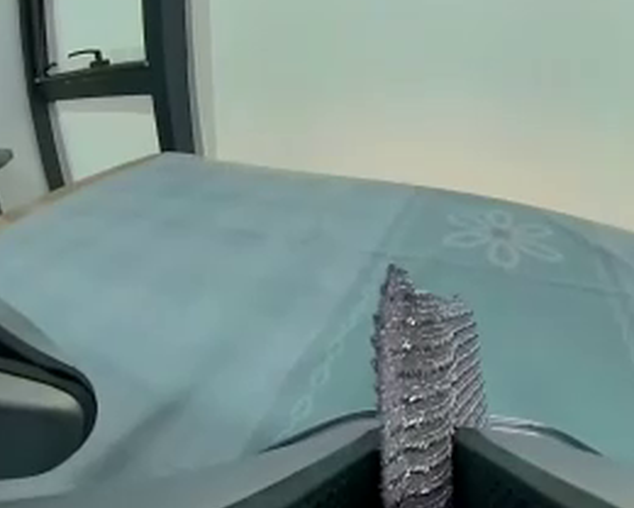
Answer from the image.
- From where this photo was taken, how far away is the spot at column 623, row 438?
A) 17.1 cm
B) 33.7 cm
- A
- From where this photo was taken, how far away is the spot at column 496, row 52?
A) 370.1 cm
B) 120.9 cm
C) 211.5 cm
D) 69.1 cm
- D
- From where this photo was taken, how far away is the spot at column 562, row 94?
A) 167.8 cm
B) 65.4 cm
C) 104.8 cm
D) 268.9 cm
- B
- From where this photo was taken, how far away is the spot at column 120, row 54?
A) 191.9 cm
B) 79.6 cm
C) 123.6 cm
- C
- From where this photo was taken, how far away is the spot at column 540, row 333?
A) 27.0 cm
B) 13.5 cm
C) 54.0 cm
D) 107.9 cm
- A
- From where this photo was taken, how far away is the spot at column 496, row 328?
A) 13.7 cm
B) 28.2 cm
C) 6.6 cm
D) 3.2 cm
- B
